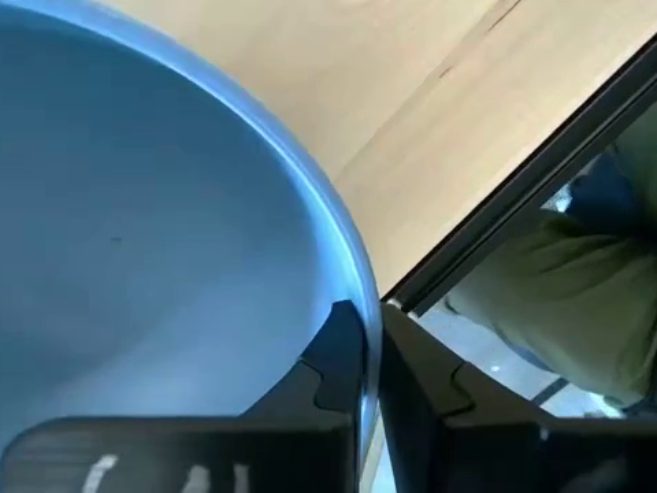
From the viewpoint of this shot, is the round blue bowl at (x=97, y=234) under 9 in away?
yep

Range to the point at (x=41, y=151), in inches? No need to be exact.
5 in

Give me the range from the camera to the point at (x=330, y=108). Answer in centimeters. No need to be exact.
16 cm

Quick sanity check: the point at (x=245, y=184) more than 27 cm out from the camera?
nope

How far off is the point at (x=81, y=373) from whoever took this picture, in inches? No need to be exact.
6 in

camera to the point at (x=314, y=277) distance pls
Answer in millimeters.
129 mm

